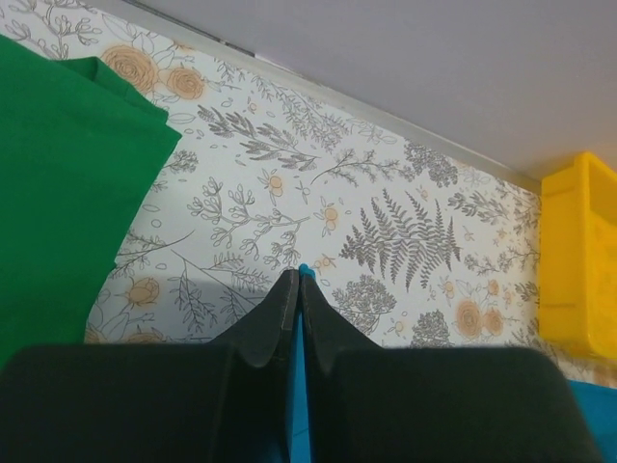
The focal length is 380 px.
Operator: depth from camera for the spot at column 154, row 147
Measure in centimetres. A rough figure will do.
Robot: ~26 cm.
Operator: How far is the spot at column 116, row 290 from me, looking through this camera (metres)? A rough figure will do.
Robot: ~0.24 m.
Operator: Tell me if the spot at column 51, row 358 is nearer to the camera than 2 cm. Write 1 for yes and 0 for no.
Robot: 0
